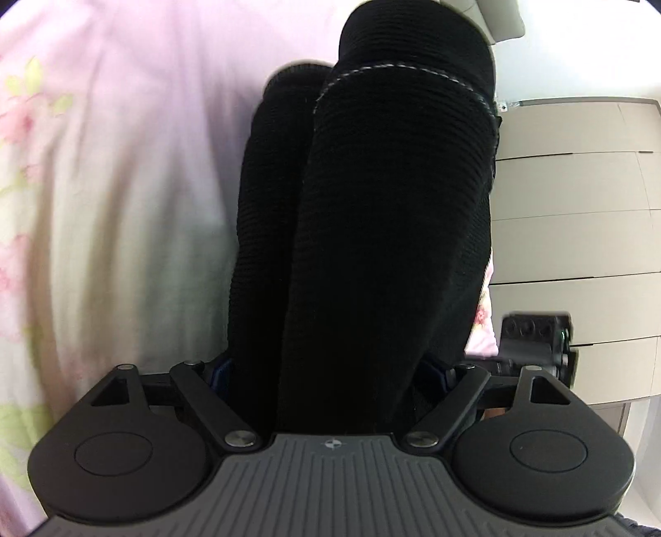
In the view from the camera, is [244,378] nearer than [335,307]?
No

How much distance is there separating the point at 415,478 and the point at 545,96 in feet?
8.10

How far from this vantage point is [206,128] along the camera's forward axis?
0.487ft

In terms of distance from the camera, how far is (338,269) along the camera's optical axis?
7.9 centimetres

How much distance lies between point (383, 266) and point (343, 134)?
36mm

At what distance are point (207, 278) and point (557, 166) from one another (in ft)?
7.20

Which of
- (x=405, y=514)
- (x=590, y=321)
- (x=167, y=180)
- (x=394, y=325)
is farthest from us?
(x=590, y=321)

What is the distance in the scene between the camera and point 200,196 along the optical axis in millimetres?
151

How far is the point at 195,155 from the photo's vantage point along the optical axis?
0.14 metres

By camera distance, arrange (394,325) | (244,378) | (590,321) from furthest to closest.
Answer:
(590,321) → (244,378) → (394,325)

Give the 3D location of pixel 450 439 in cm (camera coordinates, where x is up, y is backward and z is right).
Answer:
(-4.1, -6.0, 2.8)

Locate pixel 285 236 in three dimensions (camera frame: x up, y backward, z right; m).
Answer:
(0.011, -0.114, -0.018)

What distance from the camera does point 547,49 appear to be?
1.08m

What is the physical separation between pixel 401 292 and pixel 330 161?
0.128 ft

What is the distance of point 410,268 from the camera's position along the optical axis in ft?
0.25

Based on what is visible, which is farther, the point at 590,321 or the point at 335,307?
the point at 590,321

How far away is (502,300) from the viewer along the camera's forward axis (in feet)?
5.61

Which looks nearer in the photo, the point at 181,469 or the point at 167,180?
the point at 181,469

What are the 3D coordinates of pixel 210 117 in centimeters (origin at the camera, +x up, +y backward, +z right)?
(8.5, -15.0, -7.0)

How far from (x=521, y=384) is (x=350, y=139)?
0.279 feet

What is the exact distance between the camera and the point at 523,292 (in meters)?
1.64

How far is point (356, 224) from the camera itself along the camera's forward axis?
0.08 m

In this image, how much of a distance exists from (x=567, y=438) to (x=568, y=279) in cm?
199.1
